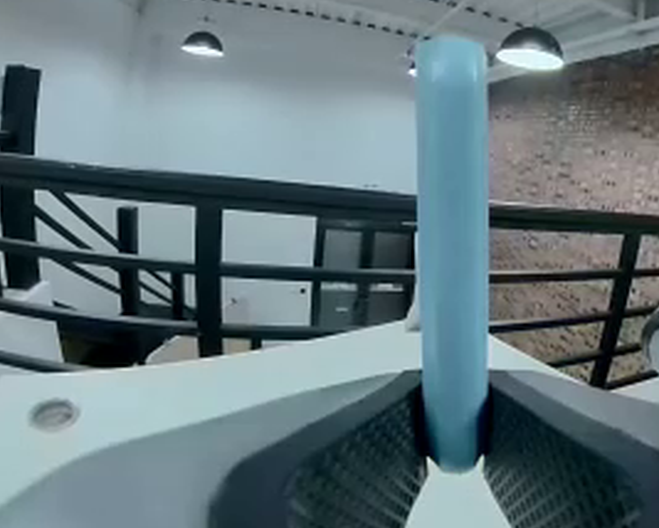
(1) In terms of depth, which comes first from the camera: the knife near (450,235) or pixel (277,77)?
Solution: knife near (450,235)
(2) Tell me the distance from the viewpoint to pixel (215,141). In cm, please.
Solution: 556.4
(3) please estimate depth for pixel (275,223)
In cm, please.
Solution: 603.4
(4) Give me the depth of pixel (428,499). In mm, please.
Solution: 373
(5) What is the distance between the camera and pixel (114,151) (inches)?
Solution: 203.7
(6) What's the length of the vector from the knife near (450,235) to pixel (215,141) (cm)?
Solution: 602.5
